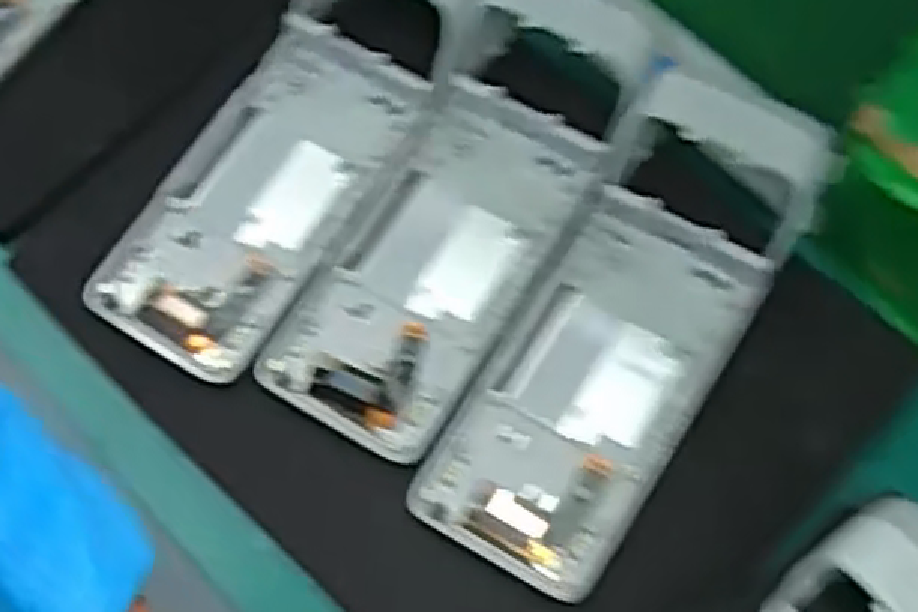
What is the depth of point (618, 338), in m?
0.440
